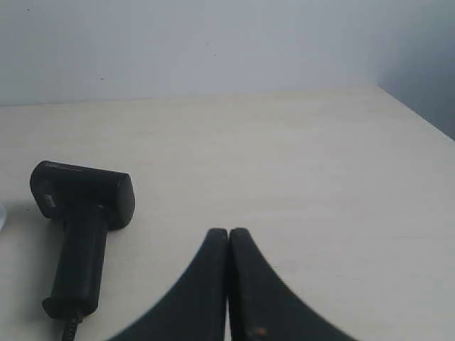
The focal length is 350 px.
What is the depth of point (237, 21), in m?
0.639
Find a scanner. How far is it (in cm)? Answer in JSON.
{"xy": [79, 226], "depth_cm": 32.6}
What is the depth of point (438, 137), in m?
0.563
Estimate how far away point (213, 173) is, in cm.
46.0
